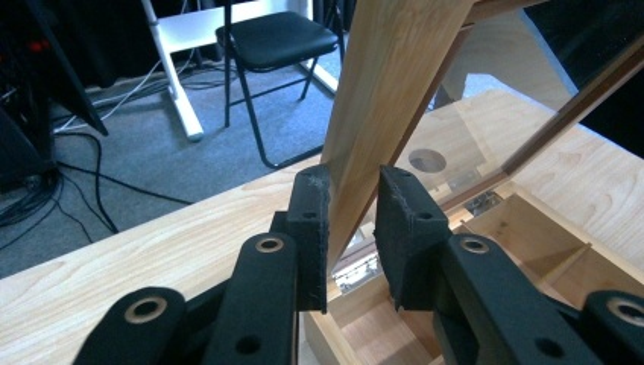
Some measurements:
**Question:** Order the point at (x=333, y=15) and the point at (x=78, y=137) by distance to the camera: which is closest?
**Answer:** point at (x=333, y=15)

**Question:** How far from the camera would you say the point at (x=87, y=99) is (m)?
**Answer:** 1.18

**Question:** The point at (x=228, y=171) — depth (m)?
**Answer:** 1.31

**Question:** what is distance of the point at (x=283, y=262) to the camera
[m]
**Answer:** 0.07

